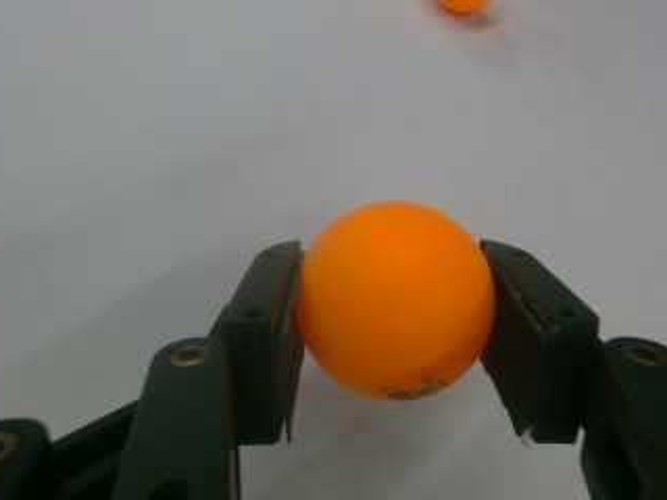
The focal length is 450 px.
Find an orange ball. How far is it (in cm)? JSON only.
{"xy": [397, 303], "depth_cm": 7.4}
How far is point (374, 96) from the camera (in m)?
0.21
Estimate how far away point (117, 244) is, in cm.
14.8
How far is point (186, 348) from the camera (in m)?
0.07
